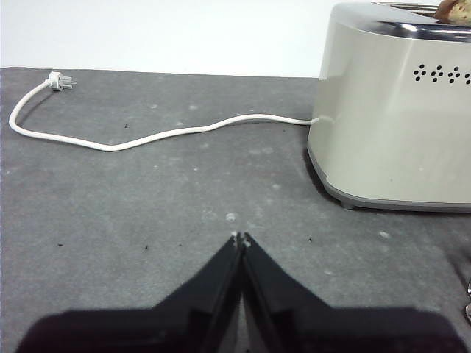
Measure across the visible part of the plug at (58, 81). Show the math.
True size ≈ 4.2 cm
Edges: (49, 81), (74, 81)
Size in pixels = 74 - 49 = 25 px
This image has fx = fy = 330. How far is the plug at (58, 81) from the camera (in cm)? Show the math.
Depth = focal length × true size / size in pixels = 330 × 4.2 / 25 = 55.4 cm
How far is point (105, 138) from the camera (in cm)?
45.3
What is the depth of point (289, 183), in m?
0.39
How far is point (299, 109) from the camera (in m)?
0.58
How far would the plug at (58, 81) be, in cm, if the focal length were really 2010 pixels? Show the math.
Depth = focal length × true size / size in pixels = 2010 × 4.2 / 25 = 337.7 cm
